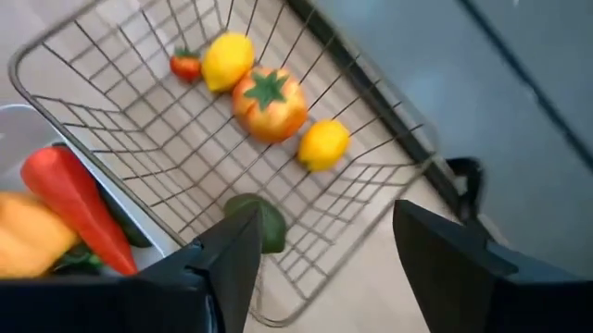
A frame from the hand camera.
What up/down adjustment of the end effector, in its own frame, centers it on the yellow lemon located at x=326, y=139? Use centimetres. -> For the arm to point straight at the yellow lemon located at x=326, y=139, its up/down shift in the gripper's own frame is 2.9 cm down.
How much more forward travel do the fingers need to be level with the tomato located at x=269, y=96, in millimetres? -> It's 207 mm.
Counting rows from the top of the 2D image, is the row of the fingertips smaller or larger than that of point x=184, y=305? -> The row number is smaller for the fingertips.
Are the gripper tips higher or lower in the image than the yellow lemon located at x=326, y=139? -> The gripper tips are lower in the image.
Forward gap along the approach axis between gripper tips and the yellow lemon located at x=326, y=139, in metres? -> It's 0.216 m.
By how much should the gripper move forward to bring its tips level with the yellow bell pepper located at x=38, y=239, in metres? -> Approx. 0.109 m.
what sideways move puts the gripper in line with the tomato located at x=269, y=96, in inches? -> It's 1.5 in to the left.
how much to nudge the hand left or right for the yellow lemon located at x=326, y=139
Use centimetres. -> 2.1 cm to the right, roughly.
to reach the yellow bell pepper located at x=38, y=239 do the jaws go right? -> no
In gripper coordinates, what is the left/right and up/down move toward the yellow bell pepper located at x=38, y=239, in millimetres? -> It's 220 mm to the left and 83 mm down.
